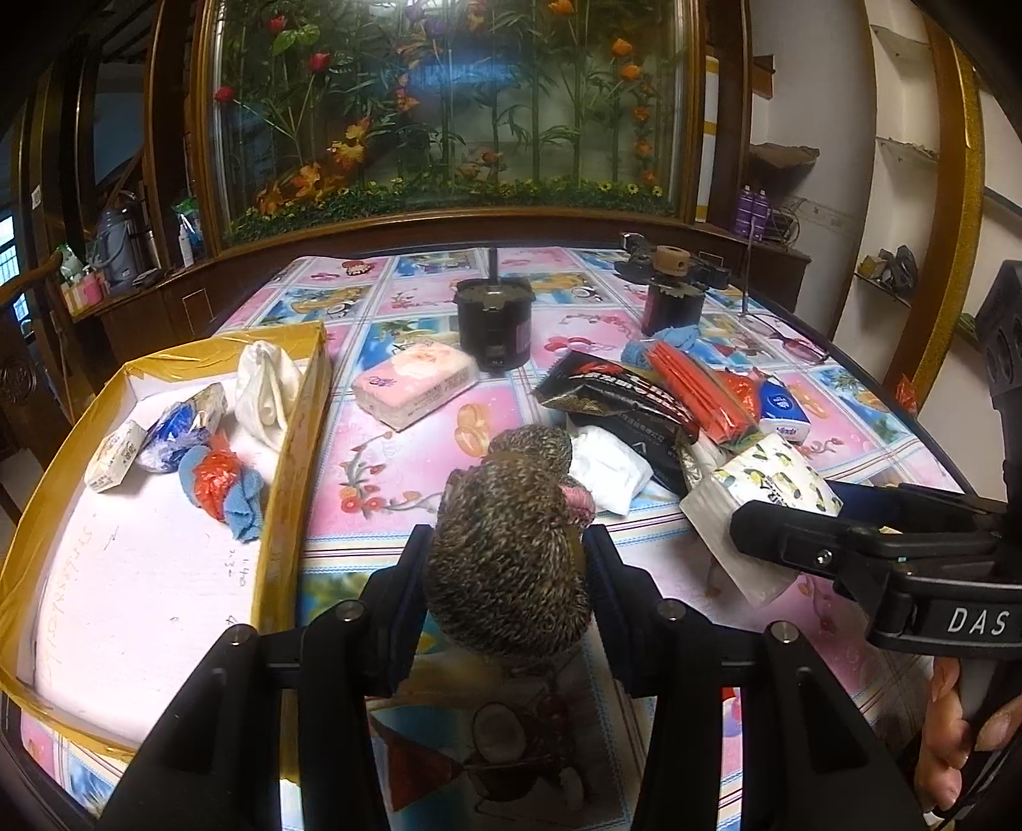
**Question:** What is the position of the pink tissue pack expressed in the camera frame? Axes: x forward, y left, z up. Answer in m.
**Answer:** (0.261, 0.056, 0.039)

